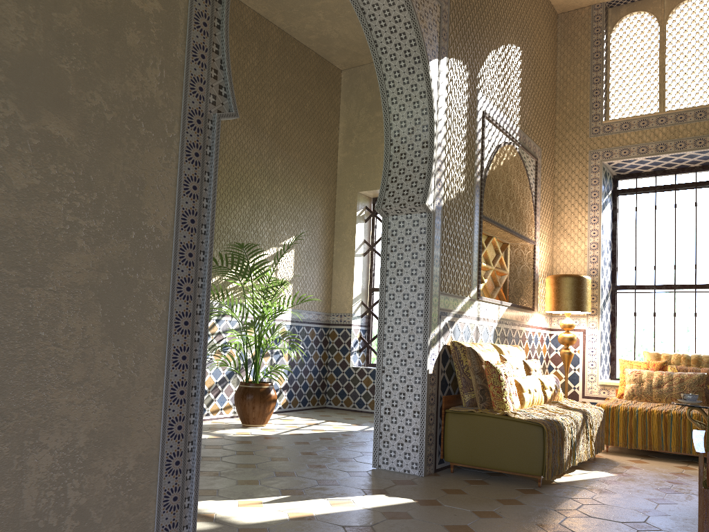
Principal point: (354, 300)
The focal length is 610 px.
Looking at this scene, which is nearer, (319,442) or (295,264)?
(319,442)

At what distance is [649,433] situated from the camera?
910cm

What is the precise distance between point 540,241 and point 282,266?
17.0 feet

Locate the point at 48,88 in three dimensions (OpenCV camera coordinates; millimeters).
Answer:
(-1705, -1182, 3420)

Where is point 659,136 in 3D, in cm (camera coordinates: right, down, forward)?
(527, -284, 1060)

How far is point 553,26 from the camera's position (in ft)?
37.8

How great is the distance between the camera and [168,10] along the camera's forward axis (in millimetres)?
4110

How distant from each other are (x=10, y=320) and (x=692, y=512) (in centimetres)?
613

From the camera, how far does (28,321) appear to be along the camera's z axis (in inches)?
131

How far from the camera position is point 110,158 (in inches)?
147

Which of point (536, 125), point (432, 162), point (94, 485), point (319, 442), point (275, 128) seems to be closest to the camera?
point (94, 485)

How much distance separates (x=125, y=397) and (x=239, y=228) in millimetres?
8237

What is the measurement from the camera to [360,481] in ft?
22.0

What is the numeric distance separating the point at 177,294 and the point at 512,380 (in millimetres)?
4653

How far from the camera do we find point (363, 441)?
31.0 feet

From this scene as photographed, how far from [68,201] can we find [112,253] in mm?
401

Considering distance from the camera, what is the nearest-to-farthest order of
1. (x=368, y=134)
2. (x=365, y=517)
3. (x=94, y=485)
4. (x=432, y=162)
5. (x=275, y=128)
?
(x=94, y=485)
(x=365, y=517)
(x=432, y=162)
(x=275, y=128)
(x=368, y=134)

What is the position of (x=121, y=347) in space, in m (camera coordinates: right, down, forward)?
(-1.44, 0.29, 3.80)

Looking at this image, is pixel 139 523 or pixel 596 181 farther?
pixel 596 181

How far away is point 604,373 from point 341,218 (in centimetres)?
660

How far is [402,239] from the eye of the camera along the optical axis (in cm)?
749

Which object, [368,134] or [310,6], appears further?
[368,134]

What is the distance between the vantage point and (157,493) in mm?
4014
